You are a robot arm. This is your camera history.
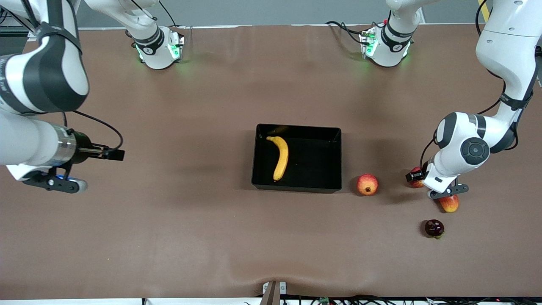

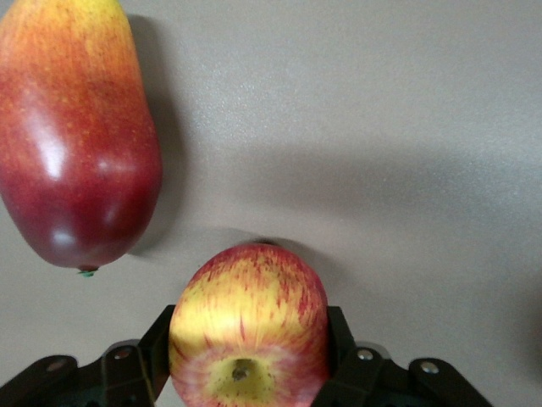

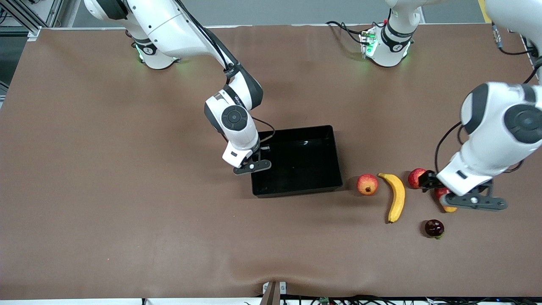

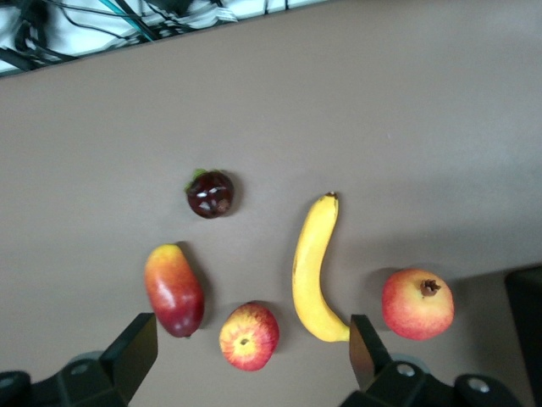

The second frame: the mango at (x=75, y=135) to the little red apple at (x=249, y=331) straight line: 9.7cm
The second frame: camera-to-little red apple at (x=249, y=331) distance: 11.8cm
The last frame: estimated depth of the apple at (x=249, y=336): 38.1cm
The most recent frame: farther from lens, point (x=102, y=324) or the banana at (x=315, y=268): Point (x=102, y=324)
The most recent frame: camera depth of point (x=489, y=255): 40.0cm
